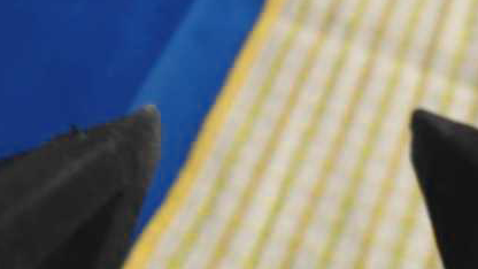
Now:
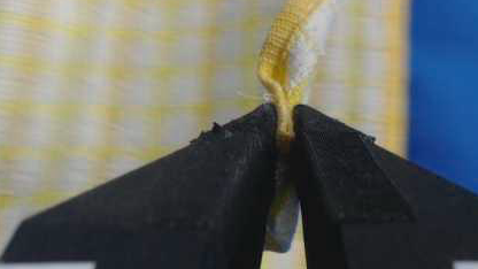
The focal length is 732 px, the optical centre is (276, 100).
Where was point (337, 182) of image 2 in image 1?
on the gripper
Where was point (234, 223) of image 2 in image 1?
on the gripper
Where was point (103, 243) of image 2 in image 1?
on the gripper
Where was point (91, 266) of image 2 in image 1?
on the gripper
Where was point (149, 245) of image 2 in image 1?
on the gripper
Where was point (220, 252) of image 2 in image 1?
on the gripper
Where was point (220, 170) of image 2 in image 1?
on the gripper
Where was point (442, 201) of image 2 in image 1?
on the gripper
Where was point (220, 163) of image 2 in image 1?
on the gripper
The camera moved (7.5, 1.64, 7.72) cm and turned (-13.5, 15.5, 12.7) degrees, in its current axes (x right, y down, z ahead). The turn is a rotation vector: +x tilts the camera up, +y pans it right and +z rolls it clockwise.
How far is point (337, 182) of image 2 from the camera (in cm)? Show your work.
In image 1: it moves with the camera, so can't triangulate
Depth by eye ≈ 10.9 cm
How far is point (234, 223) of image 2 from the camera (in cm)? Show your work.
In image 1: it moves with the camera, so can't triangulate
Depth by eye ≈ 9.5 cm
